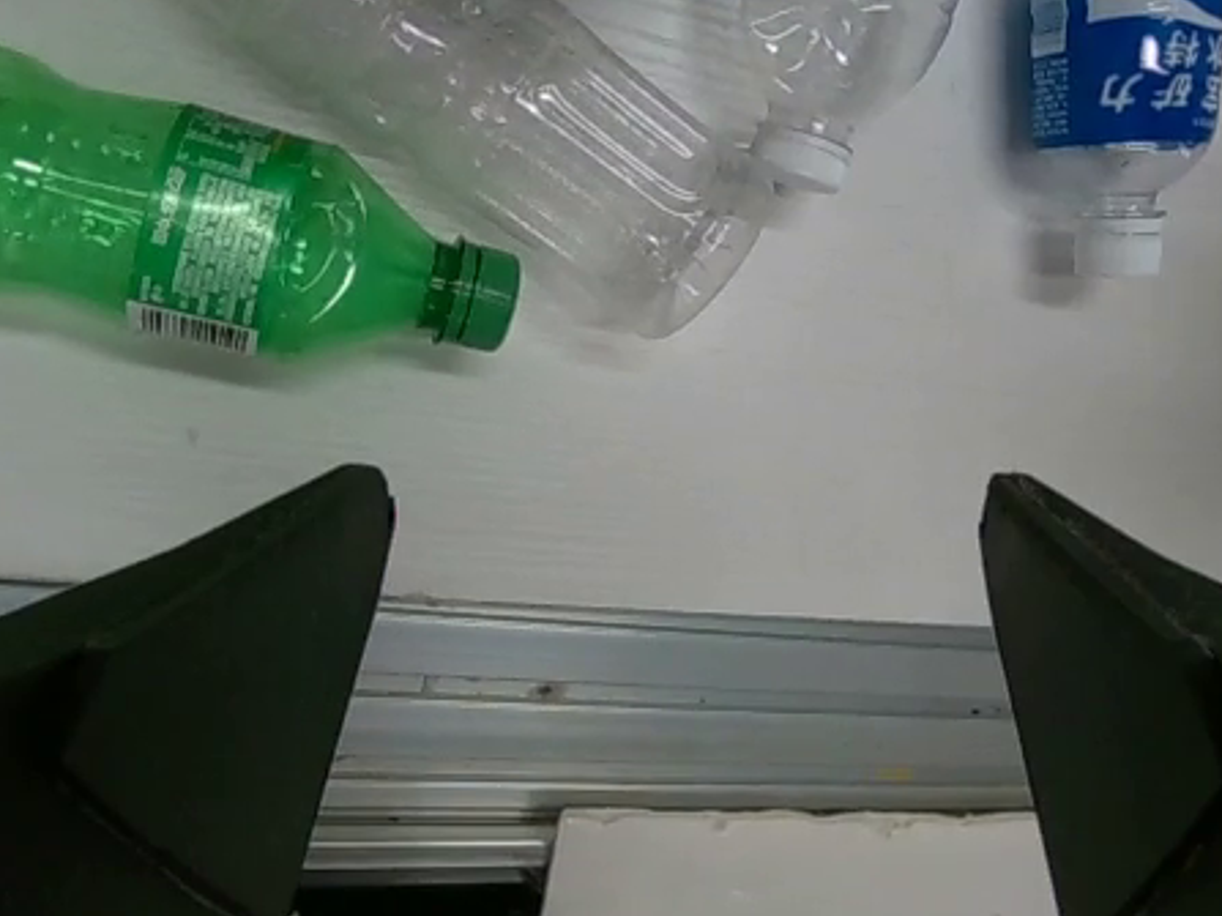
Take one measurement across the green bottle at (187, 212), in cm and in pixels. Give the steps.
Actual size ≈ 5.8 cm
Edges: (155, 336), (213, 113)
Size in pixels = √((213 − 155)² + (336 − 113)²) = 230 px
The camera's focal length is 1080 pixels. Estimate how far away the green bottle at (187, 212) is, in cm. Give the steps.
Depth = focal length × actual size / size in pixels = 1080 × 5.8 / 230 = 27.2 cm
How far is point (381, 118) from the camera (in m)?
0.30
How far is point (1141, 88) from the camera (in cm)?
35.5
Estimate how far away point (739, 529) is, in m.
0.39
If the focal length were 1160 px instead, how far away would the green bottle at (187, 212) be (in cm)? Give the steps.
Depth = focal length × actual size / size in pixels = 1160 × 5.8 / 230 = 29.3 cm
